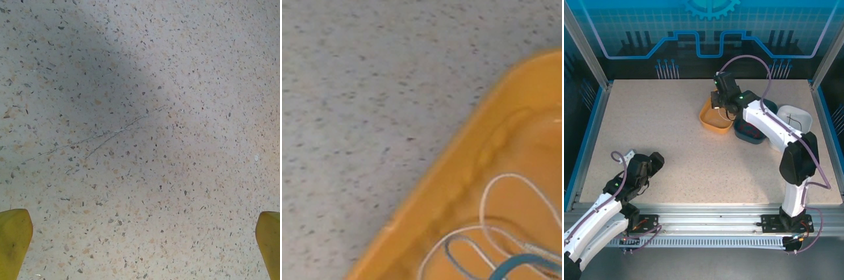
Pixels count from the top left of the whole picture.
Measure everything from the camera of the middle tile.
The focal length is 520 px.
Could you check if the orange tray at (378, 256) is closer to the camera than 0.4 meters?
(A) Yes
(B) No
(A)
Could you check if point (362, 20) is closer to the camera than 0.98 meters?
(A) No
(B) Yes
(B)
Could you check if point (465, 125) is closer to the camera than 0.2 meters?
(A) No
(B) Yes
(A)
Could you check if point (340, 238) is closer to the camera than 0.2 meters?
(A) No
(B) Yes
(A)
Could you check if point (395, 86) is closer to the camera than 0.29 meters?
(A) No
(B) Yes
(A)
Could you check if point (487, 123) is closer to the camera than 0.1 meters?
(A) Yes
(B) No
(B)
